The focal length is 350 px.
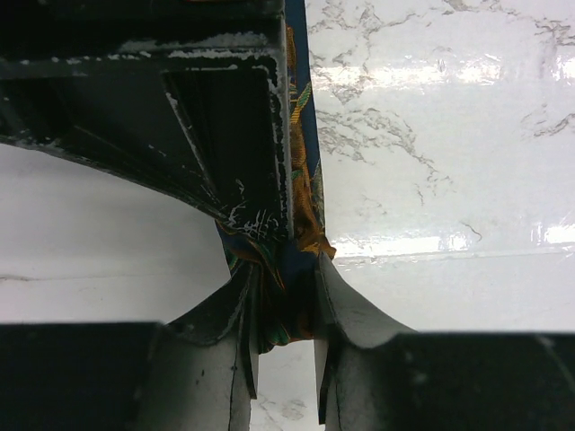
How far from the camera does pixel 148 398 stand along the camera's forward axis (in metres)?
0.039

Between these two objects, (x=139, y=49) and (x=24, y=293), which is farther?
(x=24, y=293)

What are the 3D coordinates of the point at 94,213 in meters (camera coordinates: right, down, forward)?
(-0.091, -0.002, 0.162)

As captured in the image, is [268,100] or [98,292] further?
[98,292]

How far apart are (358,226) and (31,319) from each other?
16.5 cm

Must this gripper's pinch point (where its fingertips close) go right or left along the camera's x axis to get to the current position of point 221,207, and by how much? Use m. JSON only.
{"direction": "left", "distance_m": 0.021}

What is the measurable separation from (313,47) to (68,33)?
10.6 cm

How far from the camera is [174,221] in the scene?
0.163 meters

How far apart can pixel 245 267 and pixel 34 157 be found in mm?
113

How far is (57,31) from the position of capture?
6.3 cm

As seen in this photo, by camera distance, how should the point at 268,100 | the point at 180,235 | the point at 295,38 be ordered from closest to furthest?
the point at 268,100, the point at 295,38, the point at 180,235

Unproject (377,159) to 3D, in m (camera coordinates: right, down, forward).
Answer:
(0.038, -0.026, 0.159)

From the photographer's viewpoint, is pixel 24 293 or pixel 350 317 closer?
pixel 350 317

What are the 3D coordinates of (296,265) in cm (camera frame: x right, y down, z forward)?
(0.2, 1.8, 13.3)

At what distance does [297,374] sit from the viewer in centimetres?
18.0

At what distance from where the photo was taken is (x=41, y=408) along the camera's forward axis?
3.0 centimetres

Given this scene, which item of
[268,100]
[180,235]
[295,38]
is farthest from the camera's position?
[180,235]

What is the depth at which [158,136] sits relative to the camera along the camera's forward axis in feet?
0.291

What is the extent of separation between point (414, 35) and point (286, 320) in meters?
0.129

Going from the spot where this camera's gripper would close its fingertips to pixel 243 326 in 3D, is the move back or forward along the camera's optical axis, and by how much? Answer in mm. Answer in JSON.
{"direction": "back", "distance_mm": 64}

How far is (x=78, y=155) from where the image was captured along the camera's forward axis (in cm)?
8.9

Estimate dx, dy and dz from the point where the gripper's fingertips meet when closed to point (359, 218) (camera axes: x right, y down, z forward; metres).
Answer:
(0.033, -0.018, 0.015)

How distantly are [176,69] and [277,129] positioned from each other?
0.026 metres

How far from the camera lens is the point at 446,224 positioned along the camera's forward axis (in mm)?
166

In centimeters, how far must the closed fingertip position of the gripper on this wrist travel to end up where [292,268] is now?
1.6

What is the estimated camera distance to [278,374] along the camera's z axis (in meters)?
0.179
